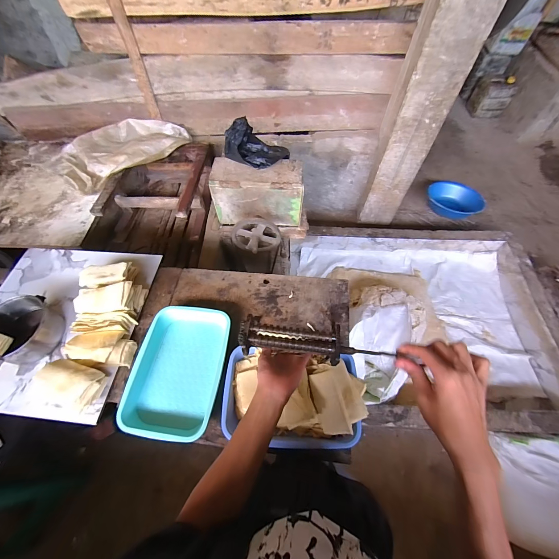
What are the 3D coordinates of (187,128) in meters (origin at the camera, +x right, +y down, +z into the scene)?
(-0.550, -0.904, 1.574)

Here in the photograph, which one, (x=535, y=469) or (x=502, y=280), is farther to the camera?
(x=502, y=280)

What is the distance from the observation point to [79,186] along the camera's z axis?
131.7cm

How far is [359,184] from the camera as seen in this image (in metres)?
1.875

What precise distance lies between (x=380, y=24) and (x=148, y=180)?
1414 mm

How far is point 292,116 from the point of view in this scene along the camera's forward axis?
155.2 centimetres

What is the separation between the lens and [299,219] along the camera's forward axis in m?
1.122

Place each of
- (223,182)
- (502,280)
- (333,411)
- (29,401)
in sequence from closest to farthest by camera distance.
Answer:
(333,411)
(29,401)
(223,182)
(502,280)

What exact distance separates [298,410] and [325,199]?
5.656 ft

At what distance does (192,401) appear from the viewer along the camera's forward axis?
25.29 inches

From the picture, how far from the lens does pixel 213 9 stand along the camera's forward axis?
115.2 cm

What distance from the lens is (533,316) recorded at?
4.786 ft

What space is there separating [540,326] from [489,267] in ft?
1.548

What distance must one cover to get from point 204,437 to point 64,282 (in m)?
0.674

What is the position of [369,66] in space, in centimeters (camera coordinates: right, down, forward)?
(47.0, -111.0, 137.2)

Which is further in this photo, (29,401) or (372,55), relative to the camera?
(372,55)

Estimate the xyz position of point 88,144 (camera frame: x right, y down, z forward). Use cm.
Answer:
(-103.8, -73.5, 143.2)

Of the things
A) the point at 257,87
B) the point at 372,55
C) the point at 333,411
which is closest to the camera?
the point at 333,411

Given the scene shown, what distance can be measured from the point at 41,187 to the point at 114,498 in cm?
161.8

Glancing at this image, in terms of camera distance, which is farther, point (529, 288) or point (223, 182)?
point (529, 288)

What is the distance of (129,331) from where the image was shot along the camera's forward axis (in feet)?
2.396

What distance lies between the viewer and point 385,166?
1573 mm

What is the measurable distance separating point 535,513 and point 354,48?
7.349 ft
